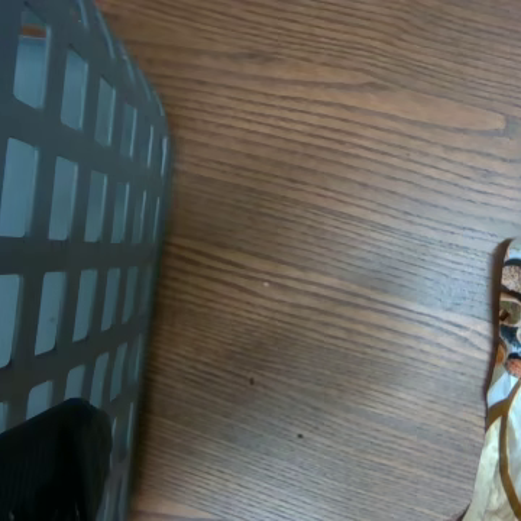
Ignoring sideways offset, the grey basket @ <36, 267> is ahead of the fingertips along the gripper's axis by 6.3 cm.
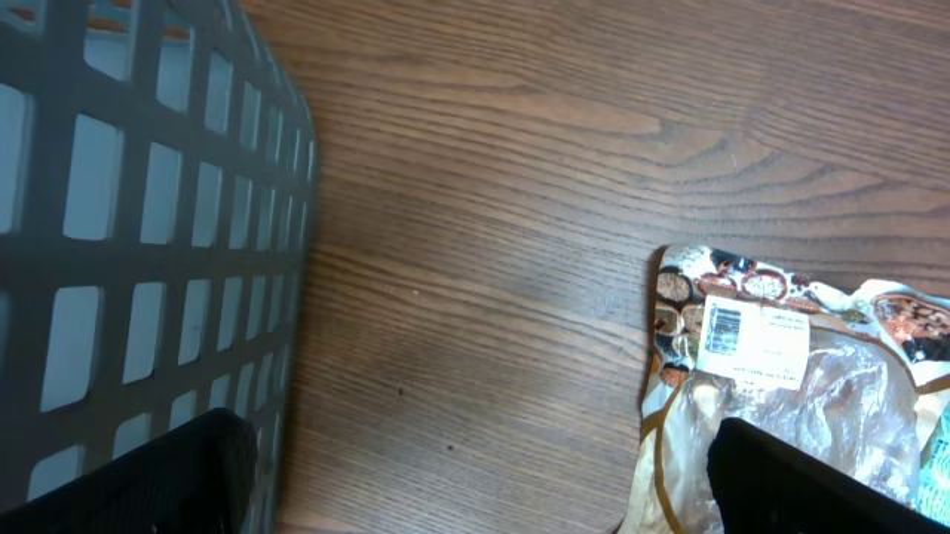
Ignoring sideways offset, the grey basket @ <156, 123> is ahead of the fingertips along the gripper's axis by 6.3 cm.
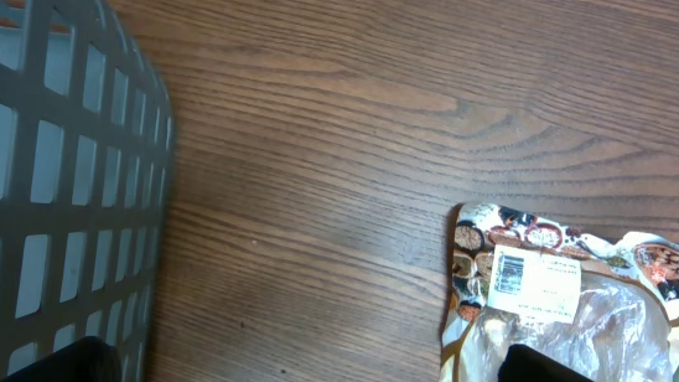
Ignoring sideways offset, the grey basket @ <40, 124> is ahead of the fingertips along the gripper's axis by 5.6 cm.
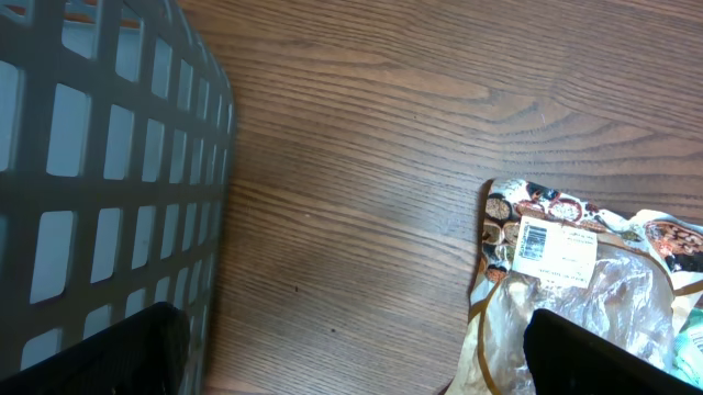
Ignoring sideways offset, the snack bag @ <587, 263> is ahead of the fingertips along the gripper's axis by 12.8 cm.
